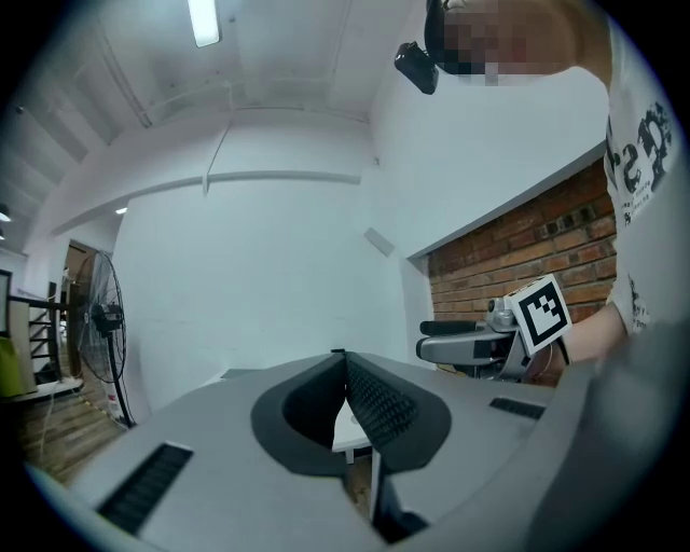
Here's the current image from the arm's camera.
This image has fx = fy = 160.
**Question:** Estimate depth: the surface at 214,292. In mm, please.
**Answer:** About 899 millimetres.

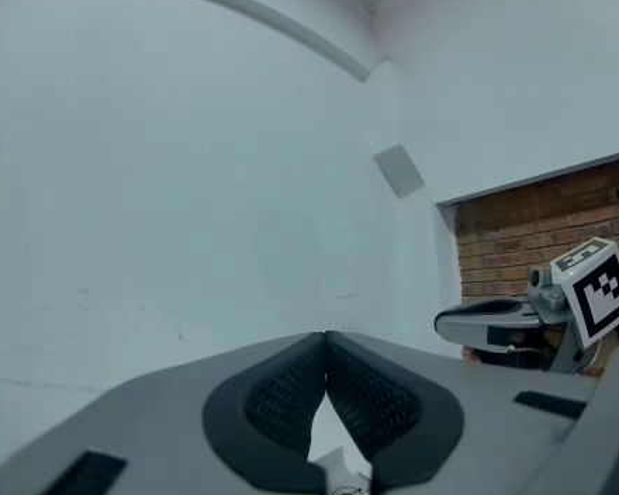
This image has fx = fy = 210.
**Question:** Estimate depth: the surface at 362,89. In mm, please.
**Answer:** About 936 millimetres.

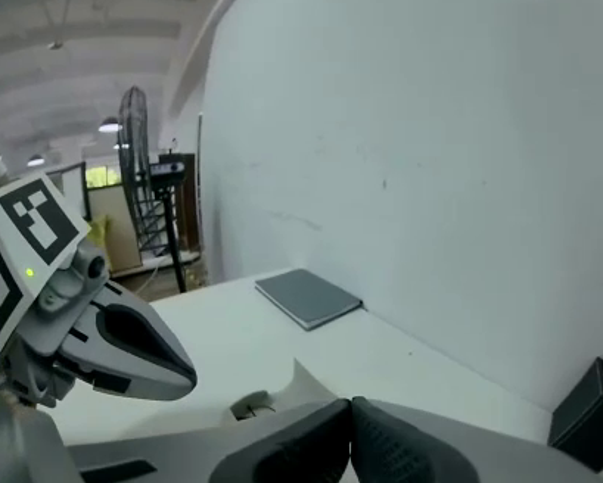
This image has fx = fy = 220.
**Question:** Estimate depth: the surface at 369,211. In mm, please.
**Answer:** About 423 millimetres.

